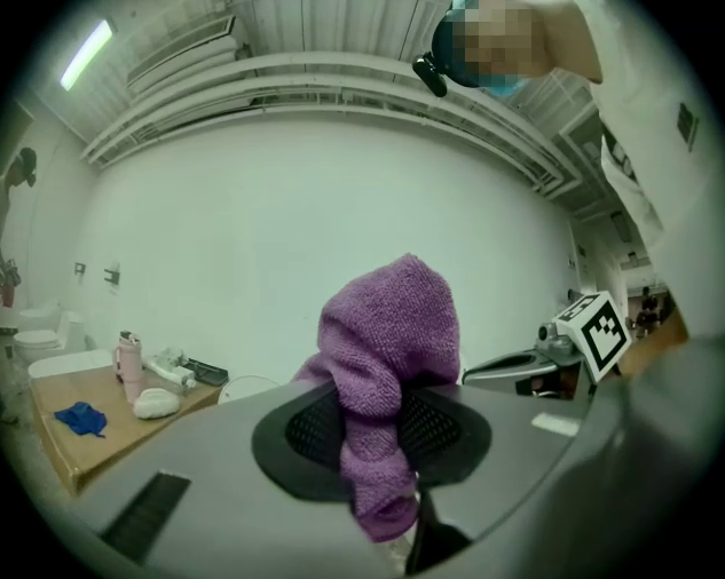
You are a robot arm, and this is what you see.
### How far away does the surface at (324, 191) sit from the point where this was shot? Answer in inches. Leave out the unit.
36.7

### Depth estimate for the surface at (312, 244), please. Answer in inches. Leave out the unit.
34.9

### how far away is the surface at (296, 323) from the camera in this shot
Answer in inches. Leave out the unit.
32.7

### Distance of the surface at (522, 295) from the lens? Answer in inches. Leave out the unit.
40.7

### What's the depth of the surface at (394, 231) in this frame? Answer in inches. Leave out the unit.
37.6

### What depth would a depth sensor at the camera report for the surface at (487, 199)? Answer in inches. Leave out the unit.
43.2

